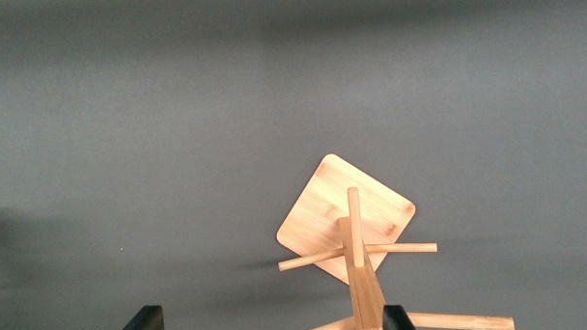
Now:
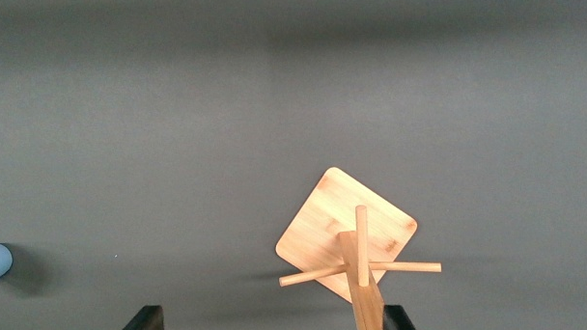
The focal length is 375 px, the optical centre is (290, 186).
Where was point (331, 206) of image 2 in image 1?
[330, 192]
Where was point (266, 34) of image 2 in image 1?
[260, 24]
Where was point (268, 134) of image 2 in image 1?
[265, 124]
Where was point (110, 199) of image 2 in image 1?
[113, 193]
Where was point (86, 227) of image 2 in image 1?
[91, 221]
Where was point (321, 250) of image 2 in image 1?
[321, 236]
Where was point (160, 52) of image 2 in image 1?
[156, 46]
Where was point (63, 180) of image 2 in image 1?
[67, 177]
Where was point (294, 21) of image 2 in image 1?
[287, 10]
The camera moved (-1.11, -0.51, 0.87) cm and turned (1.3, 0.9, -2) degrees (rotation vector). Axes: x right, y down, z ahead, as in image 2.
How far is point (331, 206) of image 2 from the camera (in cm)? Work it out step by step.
Same point in image 1: (330, 192)
Lens distortion: small
Corrected for the turn = (330, 192) rotated by (-1.3, -0.9, 2) degrees = (324, 202)
Parallax in x = 324 - 331 = -7 px, too small to triangulate
Depth by eye ≈ 57.1 cm
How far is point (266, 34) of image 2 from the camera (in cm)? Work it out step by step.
Same point in image 1: (260, 24)
Lens distortion: small
Corrected for the turn = (260, 24) rotated by (-1.3, -0.9, 2) degrees = (260, 33)
Parallax in x = 260 - 266 = -6 px, too small to triangulate
Depth by eye ≈ 55.8 cm
